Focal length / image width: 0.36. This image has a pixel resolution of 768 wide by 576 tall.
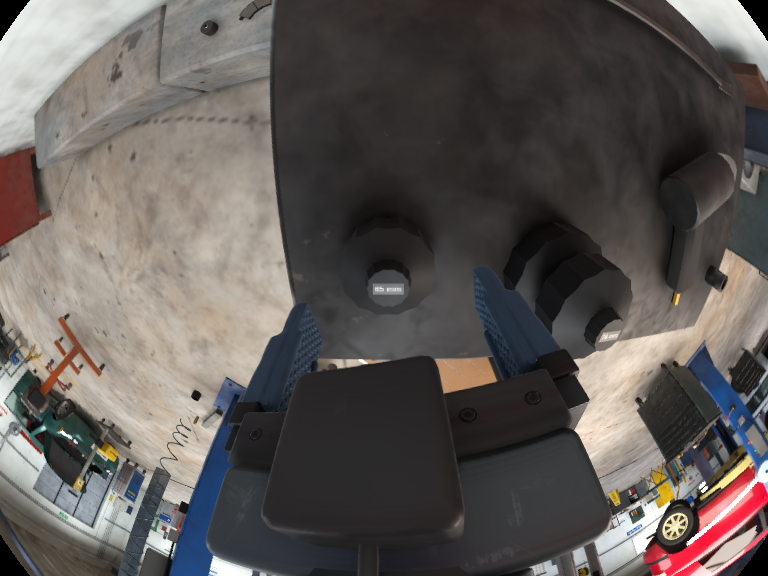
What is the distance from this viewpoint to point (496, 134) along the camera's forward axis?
16.9cm

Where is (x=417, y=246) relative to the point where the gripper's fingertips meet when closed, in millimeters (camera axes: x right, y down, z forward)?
(17, -38, 24)

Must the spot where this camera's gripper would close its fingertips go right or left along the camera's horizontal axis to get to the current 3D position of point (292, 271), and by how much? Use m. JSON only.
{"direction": "left", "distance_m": 0.083}

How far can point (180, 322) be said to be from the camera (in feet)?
4.491

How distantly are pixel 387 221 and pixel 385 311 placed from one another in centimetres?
6.7

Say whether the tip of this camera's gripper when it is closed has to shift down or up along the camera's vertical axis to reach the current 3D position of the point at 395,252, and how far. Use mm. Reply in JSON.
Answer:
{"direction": "up", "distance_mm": 34}

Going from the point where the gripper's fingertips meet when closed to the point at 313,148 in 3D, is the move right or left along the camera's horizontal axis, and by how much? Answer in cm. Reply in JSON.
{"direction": "left", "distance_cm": 5.6}

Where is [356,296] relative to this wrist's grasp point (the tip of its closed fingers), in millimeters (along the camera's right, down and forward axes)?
(-25, -4, 43)

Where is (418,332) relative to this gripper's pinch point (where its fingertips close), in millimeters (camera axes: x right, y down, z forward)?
(27, 32, 98)

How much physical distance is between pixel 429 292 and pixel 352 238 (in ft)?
0.226

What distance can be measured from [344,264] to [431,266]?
61 mm

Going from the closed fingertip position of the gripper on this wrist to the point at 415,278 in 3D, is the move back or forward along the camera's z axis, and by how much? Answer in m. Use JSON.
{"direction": "forward", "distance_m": 0.031}

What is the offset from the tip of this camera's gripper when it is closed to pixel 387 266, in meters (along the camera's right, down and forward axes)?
(-0.003, -0.024, 0.016)

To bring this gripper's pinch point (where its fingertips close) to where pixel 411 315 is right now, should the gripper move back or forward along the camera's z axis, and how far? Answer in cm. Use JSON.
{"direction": "forward", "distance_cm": 8.8}

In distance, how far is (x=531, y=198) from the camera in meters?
0.191

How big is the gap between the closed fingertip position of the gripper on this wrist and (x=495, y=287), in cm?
6.0

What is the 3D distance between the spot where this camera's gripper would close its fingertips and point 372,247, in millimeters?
45

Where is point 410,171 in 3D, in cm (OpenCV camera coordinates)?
(1.9, -8.4, 18.5)

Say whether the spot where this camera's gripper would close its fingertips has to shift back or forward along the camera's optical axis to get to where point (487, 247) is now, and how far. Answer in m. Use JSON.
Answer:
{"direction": "forward", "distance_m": 0.055}

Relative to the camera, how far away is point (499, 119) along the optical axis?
0.533 feet
